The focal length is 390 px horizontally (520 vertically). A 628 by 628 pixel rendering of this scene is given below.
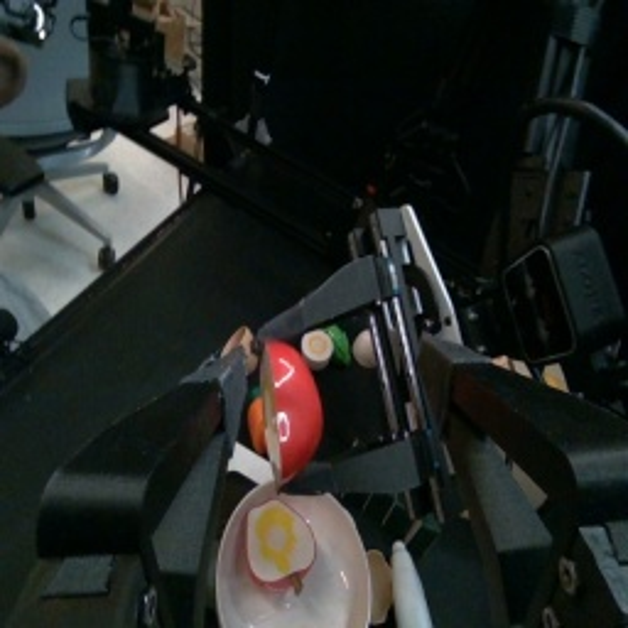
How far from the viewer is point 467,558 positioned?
36.4 centimetres

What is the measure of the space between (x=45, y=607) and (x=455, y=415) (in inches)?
4.22

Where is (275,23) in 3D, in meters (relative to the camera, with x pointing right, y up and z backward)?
(-0.070, 0.377, -0.664)

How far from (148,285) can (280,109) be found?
1.279ft

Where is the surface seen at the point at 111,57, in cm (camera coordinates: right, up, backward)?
(-30.8, 28.8, -57.4)

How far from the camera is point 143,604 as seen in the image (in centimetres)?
7.1

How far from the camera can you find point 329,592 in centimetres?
26.8

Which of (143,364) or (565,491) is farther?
(143,364)

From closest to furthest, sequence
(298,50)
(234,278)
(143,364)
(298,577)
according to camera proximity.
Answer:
(298,577)
(143,364)
(234,278)
(298,50)

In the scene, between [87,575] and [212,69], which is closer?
[87,575]

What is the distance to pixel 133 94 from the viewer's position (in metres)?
0.61

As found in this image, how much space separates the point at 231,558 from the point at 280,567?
3.3cm

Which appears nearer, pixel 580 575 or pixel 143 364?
pixel 580 575

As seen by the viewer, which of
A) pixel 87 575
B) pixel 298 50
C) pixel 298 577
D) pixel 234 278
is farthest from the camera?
pixel 298 50

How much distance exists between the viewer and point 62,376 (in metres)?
0.34

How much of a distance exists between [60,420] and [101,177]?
158.5 centimetres

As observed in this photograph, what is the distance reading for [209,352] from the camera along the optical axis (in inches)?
16.49

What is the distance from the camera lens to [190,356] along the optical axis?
0.41 meters

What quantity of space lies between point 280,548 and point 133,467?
206mm

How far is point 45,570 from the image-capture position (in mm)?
69

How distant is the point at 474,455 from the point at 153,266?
442 mm

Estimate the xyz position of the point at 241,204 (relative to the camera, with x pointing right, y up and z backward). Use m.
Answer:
(-0.119, 0.128, -0.612)

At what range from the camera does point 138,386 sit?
365 millimetres
